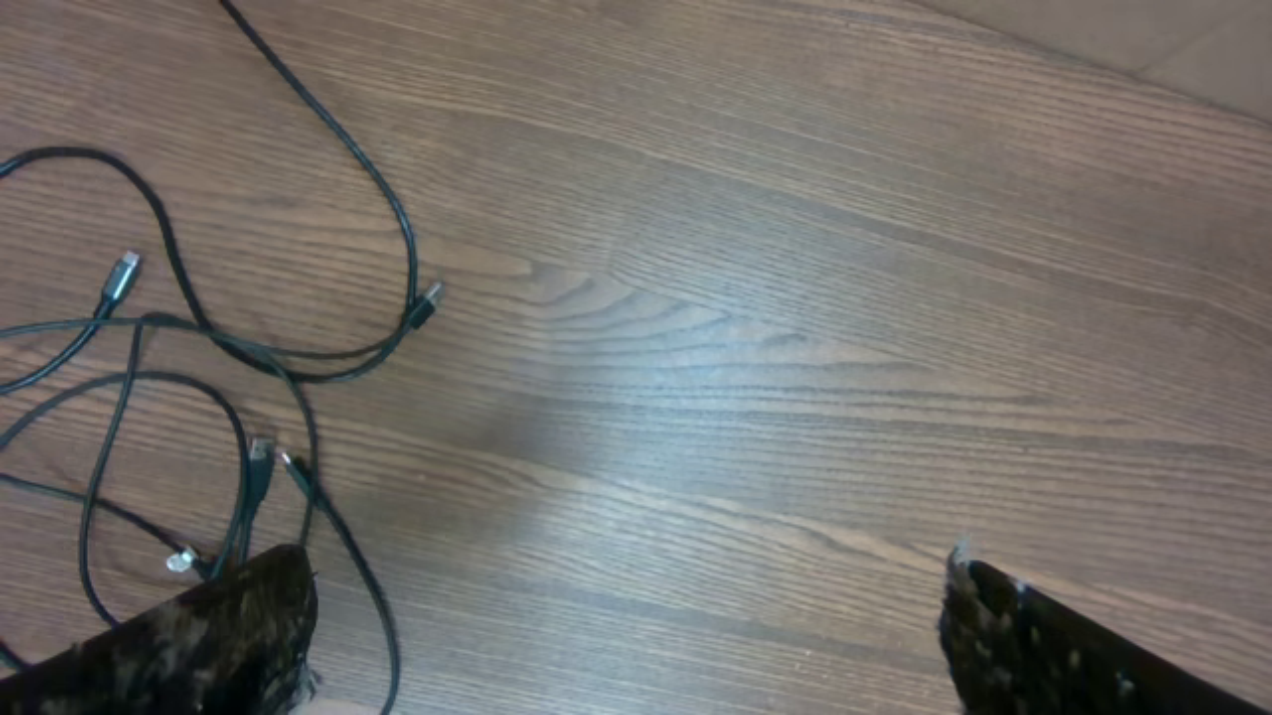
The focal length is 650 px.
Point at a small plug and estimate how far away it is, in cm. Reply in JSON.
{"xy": [122, 279], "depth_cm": 36.7}
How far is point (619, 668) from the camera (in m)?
0.403
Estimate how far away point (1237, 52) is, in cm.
44.4
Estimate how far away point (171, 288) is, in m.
0.377
